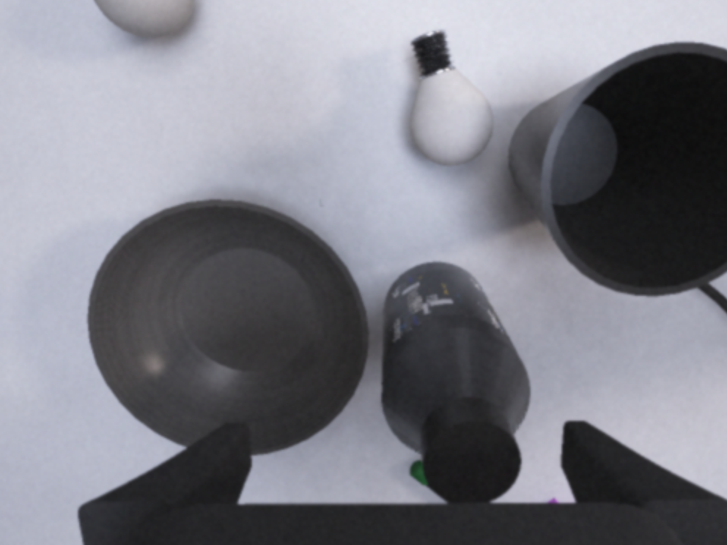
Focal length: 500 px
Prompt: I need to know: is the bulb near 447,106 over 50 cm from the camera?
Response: no

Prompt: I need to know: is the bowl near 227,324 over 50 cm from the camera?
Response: no

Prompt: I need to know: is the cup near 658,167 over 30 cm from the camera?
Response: no

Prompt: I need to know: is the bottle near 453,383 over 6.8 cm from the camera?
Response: yes

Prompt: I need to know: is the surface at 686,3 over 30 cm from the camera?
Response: no

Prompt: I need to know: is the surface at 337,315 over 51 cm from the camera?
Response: no

